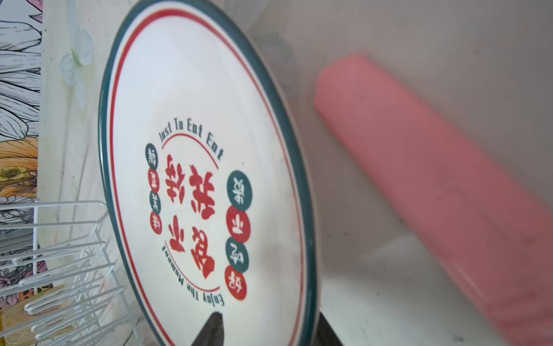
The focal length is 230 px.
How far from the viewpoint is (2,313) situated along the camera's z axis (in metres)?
0.332

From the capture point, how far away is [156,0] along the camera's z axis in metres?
0.112

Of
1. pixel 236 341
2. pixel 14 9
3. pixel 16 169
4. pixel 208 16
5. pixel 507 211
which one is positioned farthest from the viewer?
pixel 16 169

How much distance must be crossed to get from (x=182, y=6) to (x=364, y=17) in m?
0.075

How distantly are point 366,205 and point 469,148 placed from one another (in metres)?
0.037

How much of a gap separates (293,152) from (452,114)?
51 mm

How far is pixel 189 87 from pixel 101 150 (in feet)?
0.427

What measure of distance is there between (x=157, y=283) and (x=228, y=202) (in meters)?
0.111

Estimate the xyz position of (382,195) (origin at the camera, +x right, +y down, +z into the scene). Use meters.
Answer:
(0.041, 0.009, 0.090)

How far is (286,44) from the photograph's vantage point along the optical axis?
0.107 meters

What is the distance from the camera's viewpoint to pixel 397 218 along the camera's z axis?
88 millimetres

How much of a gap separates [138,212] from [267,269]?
13.7 cm

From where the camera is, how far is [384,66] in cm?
8.6

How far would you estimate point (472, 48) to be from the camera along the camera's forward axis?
7.3 centimetres

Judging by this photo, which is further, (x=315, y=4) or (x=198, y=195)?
(x=198, y=195)

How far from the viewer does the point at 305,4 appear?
0.100 m

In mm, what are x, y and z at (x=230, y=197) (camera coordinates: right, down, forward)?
(-24, 12, 116)

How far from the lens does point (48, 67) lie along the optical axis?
0.322 metres

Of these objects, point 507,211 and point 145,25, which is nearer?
point 507,211

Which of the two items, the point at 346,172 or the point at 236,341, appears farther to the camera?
the point at 236,341

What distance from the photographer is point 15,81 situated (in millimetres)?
369

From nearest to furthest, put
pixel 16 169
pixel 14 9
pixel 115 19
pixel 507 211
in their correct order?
pixel 507 211 < pixel 115 19 < pixel 14 9 < pixel 16 169

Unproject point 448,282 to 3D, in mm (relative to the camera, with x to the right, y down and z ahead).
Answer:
(61, 37, 81)
